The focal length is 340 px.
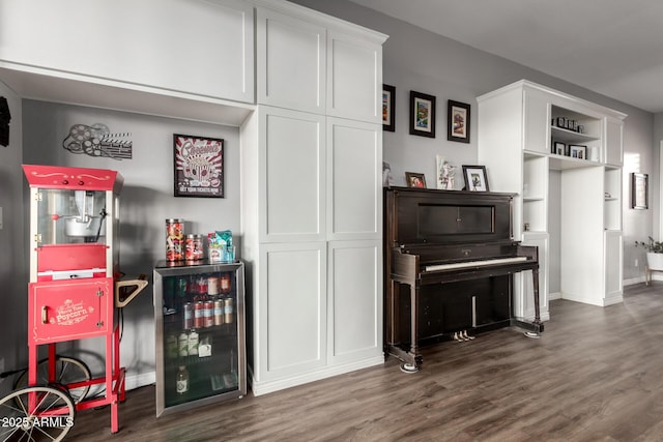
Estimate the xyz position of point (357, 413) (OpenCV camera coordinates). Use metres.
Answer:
(0.16, 1.18, 2.07)

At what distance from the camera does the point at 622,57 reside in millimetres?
4320

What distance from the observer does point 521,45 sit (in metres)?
3.98

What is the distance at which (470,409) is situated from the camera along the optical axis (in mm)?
2105

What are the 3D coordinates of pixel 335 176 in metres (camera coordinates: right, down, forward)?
(0.03, -0.34, 2.56)

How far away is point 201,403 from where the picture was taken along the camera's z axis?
7.05 feet

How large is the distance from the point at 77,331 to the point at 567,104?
5.20 metres

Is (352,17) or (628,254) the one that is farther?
(628,254)

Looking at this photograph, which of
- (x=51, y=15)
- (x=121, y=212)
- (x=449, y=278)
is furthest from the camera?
(x=449, y=278)

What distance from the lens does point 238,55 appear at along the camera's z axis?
222 centimetres

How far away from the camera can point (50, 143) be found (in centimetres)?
216

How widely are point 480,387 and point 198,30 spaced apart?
3.01 m

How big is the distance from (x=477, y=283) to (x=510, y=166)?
136cm

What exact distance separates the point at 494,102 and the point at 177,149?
11.2 feet

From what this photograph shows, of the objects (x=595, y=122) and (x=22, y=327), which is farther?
(x=595, y=122)

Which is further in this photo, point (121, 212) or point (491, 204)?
point (491, 204)

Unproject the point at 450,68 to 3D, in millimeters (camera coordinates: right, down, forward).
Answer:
(1337, -1717, 3820)

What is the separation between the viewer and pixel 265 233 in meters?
2.31

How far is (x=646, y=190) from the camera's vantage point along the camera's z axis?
243 inches

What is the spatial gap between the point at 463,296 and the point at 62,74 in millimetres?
3555

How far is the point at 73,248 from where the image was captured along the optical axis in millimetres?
1814

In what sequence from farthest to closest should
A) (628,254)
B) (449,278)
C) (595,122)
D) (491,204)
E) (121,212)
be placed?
(628,254) → (595,122) → (491,204) → (449,278) → (121,212)

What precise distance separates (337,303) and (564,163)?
375 cm
